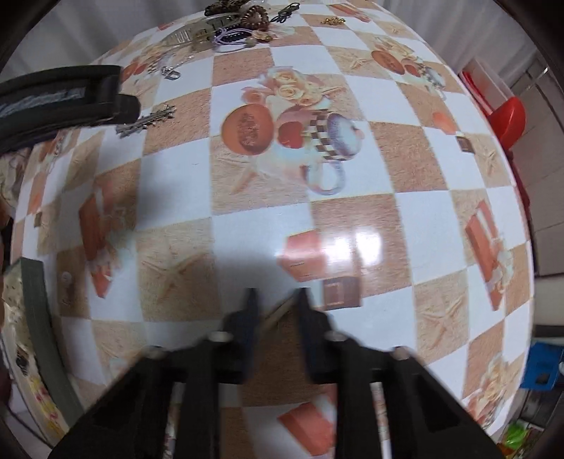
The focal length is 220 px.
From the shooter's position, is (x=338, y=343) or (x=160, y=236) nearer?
(x=338, y=343)

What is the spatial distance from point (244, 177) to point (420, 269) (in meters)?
0.139

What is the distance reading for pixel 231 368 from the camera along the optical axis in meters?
0.068

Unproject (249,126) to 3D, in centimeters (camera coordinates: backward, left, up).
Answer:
(-14.9, 2.1, 8.7)

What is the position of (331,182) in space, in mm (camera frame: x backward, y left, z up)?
(-140, -37, 39)

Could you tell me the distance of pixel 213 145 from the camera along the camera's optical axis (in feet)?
0.484

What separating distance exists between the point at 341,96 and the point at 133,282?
22.6 centimetres

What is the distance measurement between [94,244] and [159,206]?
76 millimetres

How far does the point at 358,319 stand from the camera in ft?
0.407

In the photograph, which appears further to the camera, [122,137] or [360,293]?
[122,137]

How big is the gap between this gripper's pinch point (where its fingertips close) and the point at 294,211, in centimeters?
5.7

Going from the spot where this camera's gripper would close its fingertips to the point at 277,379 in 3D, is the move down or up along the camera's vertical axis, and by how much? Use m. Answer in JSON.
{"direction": "down", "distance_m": 0.051}

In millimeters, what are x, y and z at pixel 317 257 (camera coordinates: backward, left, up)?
(-132, -25, -10)

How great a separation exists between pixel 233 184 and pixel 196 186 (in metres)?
0.027

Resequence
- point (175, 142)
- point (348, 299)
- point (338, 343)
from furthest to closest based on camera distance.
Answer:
point (175, 142), point (348, 299), point (338, 343)

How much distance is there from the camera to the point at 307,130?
14.7cm

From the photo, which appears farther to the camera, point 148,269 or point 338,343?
point 148,269

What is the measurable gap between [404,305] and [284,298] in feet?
0.272

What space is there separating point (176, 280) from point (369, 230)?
132 mm

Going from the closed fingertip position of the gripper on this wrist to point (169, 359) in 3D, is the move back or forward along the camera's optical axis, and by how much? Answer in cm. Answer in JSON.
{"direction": "back", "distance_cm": 6.2}

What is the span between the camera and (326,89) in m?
0.155

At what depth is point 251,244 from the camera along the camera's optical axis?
13.4 centimetres

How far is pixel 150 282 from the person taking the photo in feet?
0.431

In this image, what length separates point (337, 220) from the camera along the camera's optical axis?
135 millimetres

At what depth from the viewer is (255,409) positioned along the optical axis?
115mm

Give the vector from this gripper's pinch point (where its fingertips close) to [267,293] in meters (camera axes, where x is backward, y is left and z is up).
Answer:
(0.001, 0.007, 0.005)

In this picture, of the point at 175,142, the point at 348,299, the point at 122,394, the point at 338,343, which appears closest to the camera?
the point at 122,394
